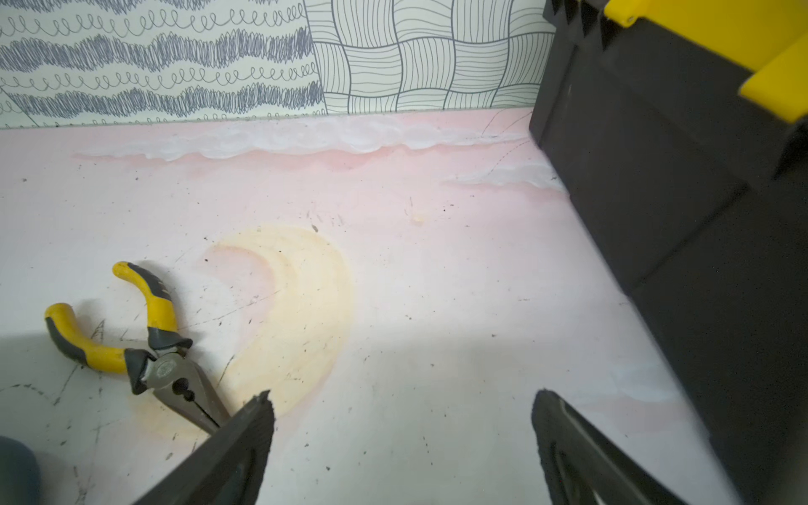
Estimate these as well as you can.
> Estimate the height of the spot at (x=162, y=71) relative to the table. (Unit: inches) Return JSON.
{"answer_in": 2.2}
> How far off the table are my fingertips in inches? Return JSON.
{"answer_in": 2.8}
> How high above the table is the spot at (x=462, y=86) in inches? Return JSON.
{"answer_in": 1.1}
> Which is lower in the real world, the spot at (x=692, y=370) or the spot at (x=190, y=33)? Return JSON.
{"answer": "spot at (x=692, y=370)"}
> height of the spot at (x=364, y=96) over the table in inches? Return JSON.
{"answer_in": 0.8}
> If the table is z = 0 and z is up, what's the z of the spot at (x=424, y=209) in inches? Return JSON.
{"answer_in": 0.0}
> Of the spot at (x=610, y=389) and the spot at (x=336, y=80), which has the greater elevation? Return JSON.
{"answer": "spot at (x=336, y=80)"}
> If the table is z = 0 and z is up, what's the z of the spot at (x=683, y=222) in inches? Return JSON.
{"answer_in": 2.7}
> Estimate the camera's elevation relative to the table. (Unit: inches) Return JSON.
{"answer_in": 6.9}
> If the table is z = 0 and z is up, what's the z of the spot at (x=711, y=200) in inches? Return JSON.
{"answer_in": 3.4}
